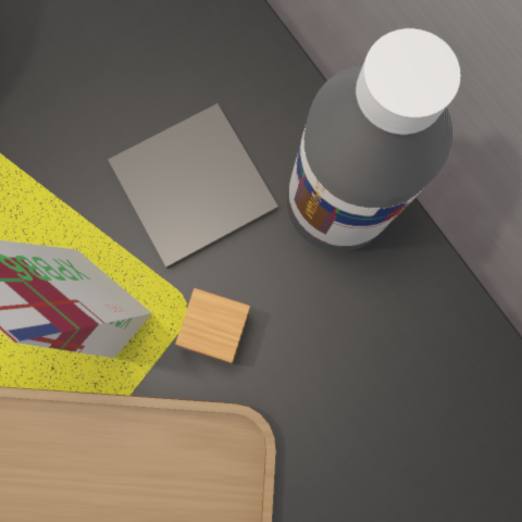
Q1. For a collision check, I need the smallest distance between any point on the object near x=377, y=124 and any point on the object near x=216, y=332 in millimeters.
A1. 49

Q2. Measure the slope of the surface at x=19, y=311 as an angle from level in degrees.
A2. 78

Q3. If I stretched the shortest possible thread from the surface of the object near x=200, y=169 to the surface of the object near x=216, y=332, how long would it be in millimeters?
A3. 20

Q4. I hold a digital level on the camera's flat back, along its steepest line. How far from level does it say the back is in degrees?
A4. 11

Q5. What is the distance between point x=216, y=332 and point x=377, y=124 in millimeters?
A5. 129

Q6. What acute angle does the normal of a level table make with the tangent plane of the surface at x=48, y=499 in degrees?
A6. 90

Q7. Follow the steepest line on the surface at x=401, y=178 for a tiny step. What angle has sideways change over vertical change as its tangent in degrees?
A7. 28

